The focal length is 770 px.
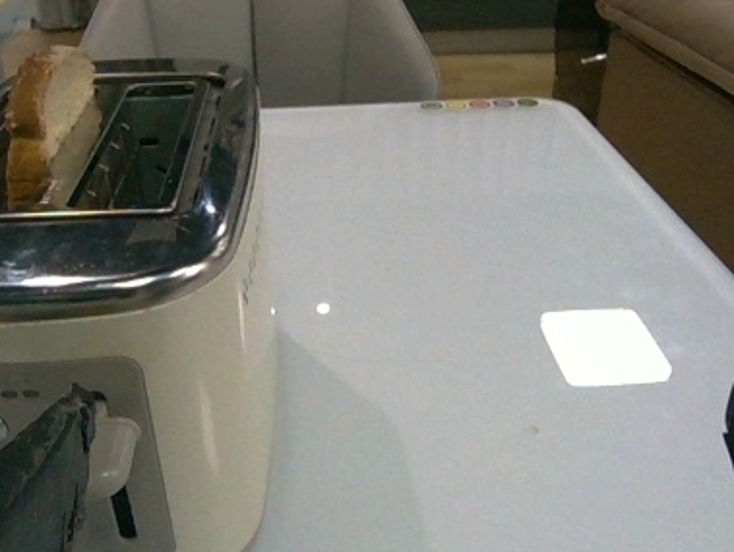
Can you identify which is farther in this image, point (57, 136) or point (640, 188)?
point (640, 188)

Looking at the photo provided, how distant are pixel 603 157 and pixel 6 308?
652mm

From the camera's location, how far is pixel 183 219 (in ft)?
0.926

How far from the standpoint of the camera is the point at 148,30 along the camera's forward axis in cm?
100.9

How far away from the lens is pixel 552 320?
559mm

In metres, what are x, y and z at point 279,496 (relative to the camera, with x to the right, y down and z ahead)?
(-0.048, 0.119, 0.422)

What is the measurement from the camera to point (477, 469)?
1.455 ft

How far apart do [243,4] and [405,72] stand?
257 millimetres

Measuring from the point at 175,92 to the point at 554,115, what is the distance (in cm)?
55.3

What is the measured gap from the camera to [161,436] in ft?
0.942

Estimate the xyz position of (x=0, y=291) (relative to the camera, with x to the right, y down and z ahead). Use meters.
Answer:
(-0.121, 0.005, 0.247)

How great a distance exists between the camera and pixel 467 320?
55.6 centimetres

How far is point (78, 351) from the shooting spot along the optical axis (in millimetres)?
258

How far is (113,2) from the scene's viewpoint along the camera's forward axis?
96.6cm

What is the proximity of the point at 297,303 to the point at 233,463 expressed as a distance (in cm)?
24.5

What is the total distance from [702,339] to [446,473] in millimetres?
223

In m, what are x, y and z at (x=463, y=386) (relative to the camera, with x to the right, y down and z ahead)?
(0.061, 0.070, 0.500)

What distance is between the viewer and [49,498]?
8.6cm

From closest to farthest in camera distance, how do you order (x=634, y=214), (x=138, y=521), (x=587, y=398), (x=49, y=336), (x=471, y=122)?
(x=49, y=336), (x=138, y=521), (x=587, y=398), (x=634, y=214), (x=471, y=122)

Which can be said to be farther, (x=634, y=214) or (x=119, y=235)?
(x=634, y=214)

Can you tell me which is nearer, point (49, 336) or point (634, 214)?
point (49, 336)

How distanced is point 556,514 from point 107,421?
0.828 feet

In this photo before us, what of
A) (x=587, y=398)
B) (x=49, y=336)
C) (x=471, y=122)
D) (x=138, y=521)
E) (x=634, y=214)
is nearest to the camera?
(x=49, y=336)
